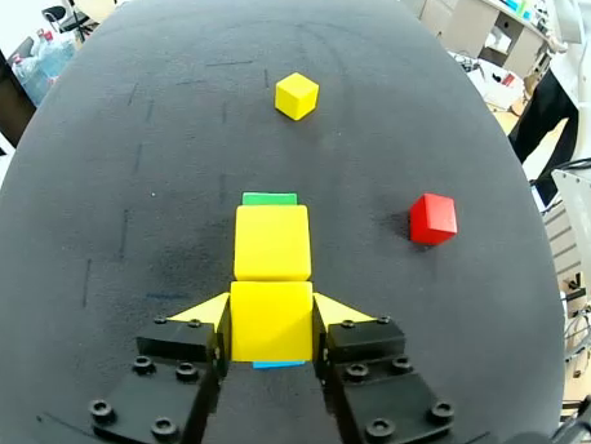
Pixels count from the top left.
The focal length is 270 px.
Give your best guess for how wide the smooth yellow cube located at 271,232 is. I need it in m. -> 0.029 meters.
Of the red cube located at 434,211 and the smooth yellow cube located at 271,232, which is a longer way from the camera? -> The red cube.
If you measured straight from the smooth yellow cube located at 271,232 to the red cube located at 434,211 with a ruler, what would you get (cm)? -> 14.8 centimeters.
